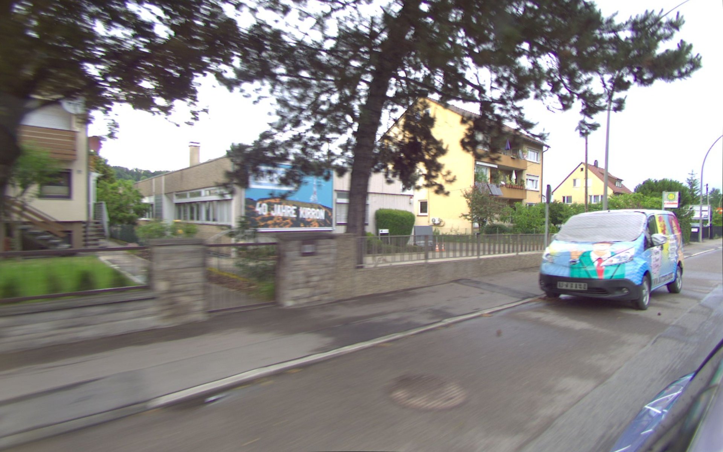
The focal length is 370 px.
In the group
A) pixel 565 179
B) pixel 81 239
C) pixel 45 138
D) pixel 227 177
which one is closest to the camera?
pixel 227 177

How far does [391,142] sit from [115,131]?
796 cm

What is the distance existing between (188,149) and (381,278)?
91.1 ft

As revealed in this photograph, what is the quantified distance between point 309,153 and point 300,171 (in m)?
0.57

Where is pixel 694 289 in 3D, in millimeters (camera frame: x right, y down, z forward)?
(7741, 1495, 8577)

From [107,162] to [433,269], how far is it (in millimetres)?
34663

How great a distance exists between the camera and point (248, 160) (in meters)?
9.56

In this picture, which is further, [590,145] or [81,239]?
[590,145]

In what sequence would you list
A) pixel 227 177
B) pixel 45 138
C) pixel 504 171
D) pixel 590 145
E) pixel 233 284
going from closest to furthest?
pixel 233 284 → pixel 227 177 → pixel 45 138 → pixel 590 145 → pixel 504 171

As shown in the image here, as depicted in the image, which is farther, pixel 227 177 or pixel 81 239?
pixel 81 239

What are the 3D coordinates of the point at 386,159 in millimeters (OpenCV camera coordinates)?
(1001, -2001, 12606)

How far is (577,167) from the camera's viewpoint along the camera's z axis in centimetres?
6296

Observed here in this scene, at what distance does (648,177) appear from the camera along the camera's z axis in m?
28.0

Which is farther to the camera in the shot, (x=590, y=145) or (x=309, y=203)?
(x=590, y=145)

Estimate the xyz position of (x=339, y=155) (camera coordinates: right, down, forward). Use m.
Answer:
(-0.56, -2.05, 12.05)

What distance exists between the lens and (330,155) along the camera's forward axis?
34.8 ft

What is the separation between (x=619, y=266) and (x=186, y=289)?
8.17m

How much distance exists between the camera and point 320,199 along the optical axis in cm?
1979

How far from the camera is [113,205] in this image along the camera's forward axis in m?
26.0

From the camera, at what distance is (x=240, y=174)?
383 inches

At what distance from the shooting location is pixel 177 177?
23368 mm

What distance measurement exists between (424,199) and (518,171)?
422 inches

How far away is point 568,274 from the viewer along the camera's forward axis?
22.4 ft
